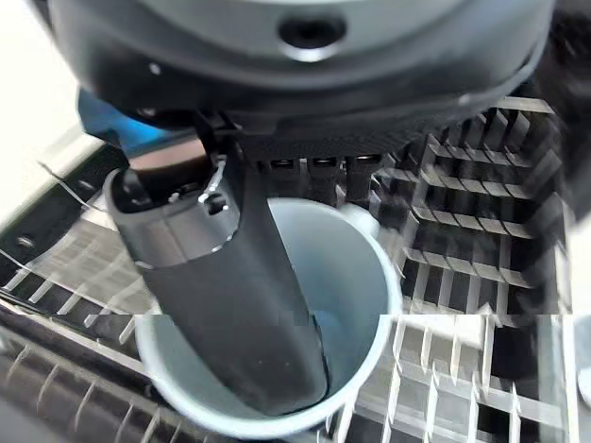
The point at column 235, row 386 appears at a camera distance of 10.2 cm.
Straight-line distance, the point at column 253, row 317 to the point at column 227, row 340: 1.4 cm.
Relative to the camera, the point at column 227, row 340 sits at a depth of 8.7 cm.
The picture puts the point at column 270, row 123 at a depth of 6.1 cm.
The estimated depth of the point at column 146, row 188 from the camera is 6.8 cm.
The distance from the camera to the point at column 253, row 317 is 8.2 cm.
